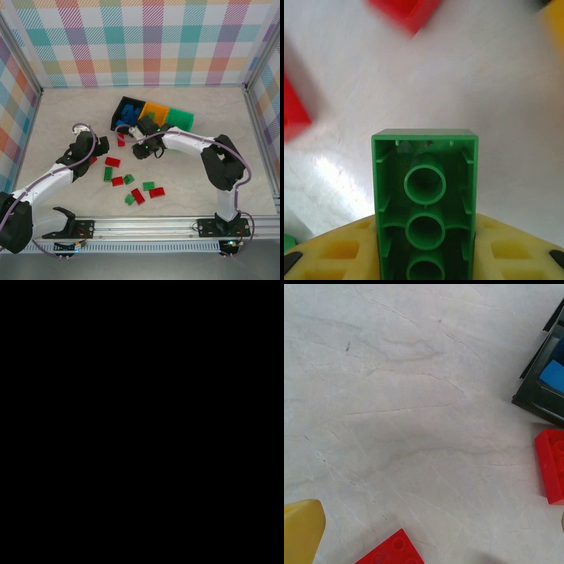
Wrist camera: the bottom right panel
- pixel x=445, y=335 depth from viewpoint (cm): 28.3
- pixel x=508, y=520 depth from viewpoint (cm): 19.7
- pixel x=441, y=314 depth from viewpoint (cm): 29.8
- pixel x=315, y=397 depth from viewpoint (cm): 23.7
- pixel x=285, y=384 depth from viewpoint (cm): 24.1
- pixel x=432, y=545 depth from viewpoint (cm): 18.7
